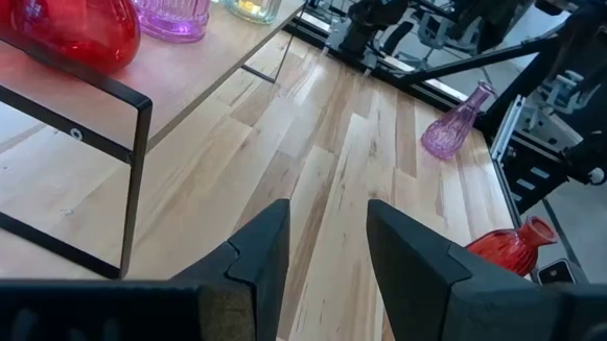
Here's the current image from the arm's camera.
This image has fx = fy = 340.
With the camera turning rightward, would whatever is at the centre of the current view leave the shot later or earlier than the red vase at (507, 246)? earlier
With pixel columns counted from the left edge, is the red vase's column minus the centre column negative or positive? positive
